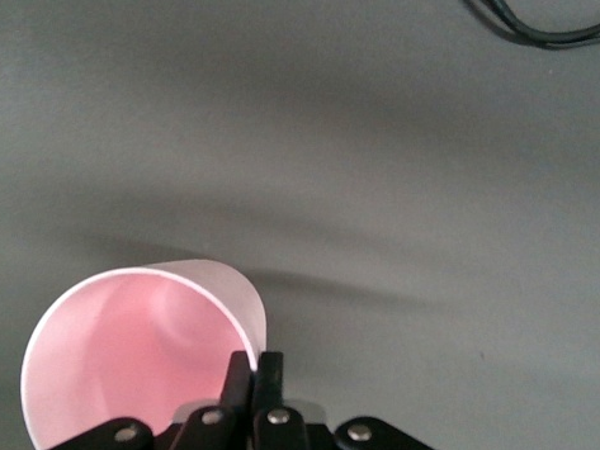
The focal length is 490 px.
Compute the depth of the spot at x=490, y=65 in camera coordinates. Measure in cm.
25.0 cm
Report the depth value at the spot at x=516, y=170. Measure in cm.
25.7 cm
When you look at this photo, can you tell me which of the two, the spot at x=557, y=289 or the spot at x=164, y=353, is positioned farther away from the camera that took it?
the spot at x=557, y=289
